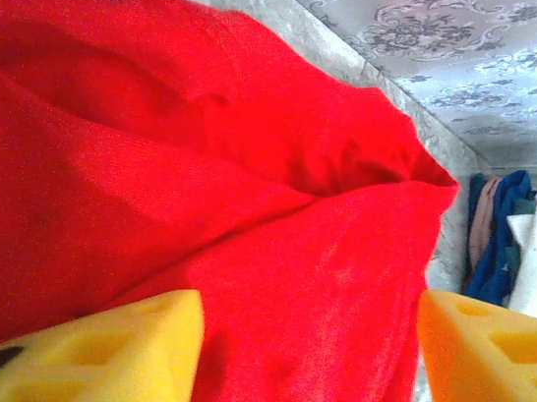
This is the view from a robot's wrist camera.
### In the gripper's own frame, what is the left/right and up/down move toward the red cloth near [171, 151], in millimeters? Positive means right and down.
-32, -36

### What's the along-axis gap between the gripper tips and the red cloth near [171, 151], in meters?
0.014

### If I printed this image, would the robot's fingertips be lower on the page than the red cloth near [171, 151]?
yes

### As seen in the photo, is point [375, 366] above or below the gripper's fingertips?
below

